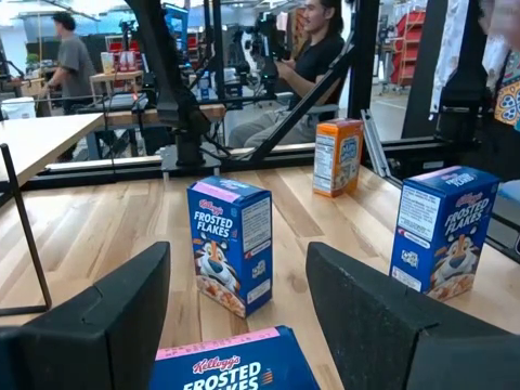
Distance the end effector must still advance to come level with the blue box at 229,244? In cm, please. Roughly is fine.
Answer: 19 centimeters
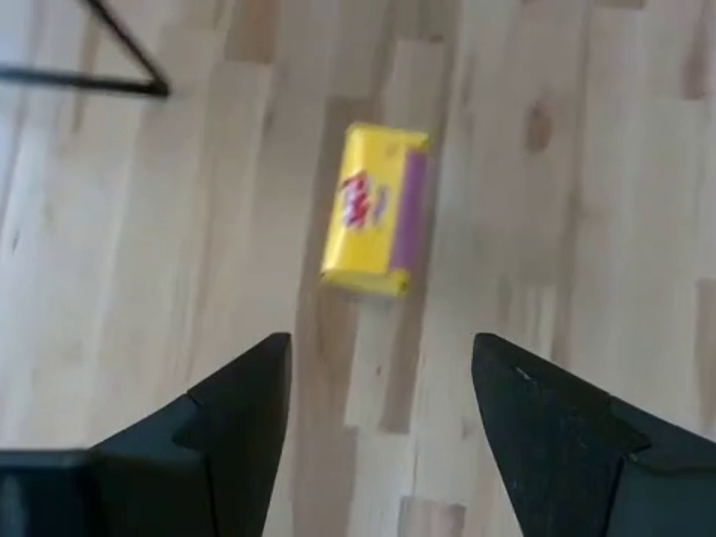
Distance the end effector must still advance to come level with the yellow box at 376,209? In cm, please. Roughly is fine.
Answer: 11 centimeters
